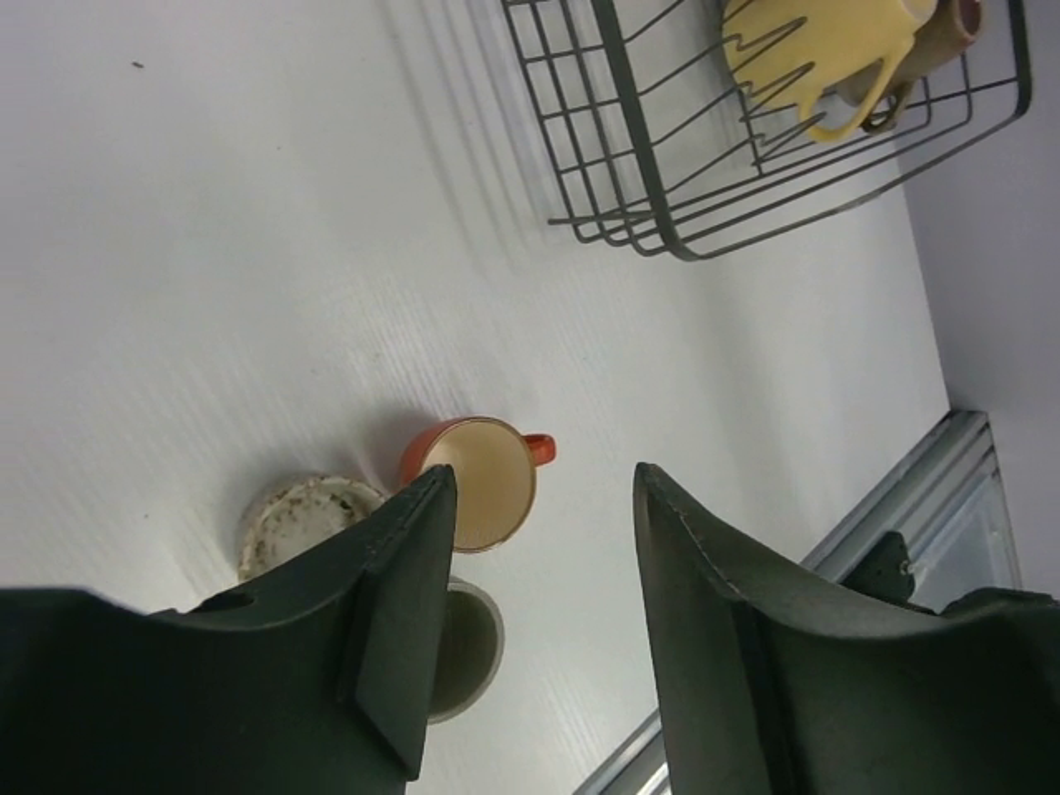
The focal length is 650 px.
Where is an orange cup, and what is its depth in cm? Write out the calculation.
Position in the image: (481, 484)
Opposite edges: (406, 450), (530, 506)
Size in pixels = sqrt((530 - 406)**2 + (506 - 450)**2) = 136 px
Real size ~ 6.7 cm
Depth = focal length * real size / size in pixels = 650 * 6.7 / 136 = 32.0 cm
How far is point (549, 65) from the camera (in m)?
0.372
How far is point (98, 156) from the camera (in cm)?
26.2
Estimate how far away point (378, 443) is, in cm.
33.2
